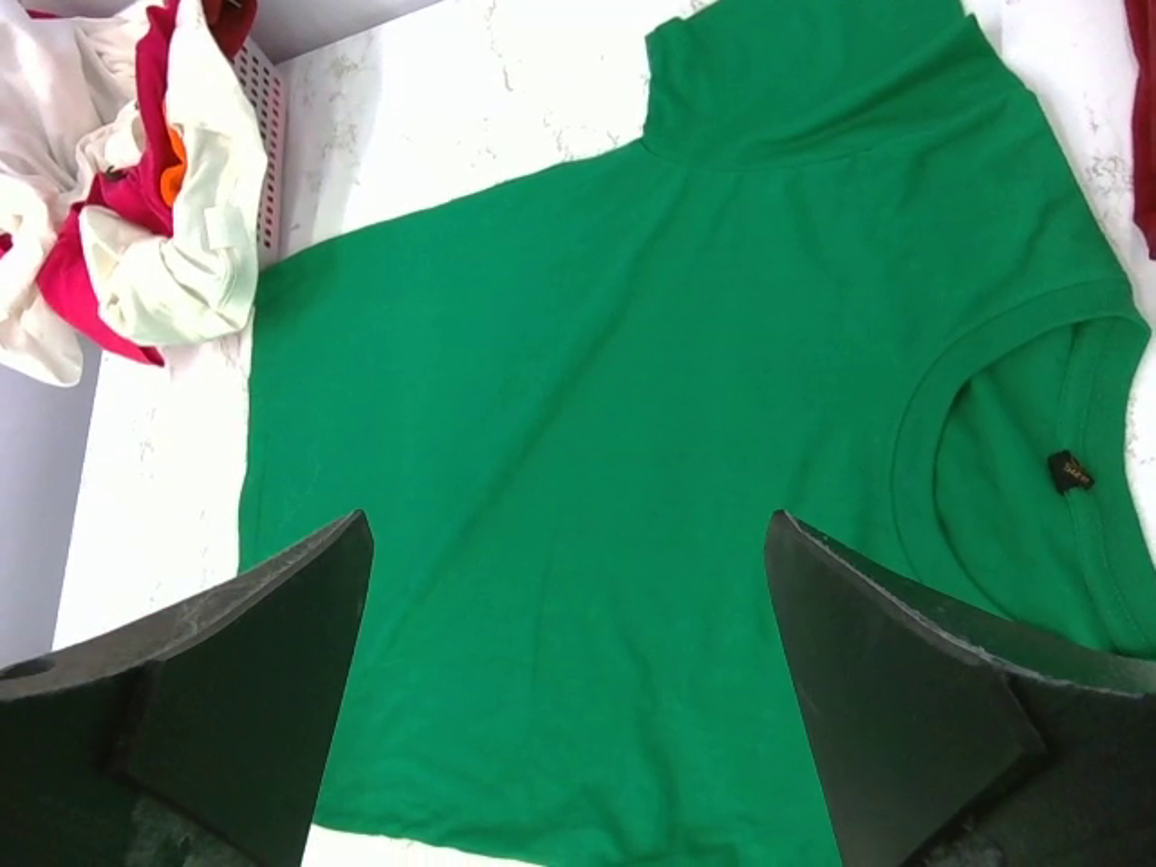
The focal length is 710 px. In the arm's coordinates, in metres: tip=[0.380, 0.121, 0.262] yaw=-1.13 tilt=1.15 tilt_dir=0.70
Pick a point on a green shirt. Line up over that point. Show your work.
Green shirt: at (596, 416)
Going straight down, the gripper lands at: (808, 565)
Gap right in the image ≈ -0.119 m
Gap up in the image ≈ 0.093 m
Image right, in the arm's axes = (cos(yaw), sin(yaw)) = (cos(-1.13), sin(-1.13)) = (0.427, -0.904)
Image up, in the arm's axes = (-sin(yaw), cos(yaw)) = (0.904, 0.427)
Move = gap right · image right + gap up · image up = -0.119 · (0.427, -0.904) + 0.093 · (0.904, 0.427) = (0.033, 0.147) m
Goal = tip + move = (0.380, 0.121) + (0.033, 0.147) = (0.413, 0.268) m
Length of the move = √(0.033² + 0.147²) = 0.151 m
Already lined up (within 0.02 m)? 0.151 ≥ 0.02, so no
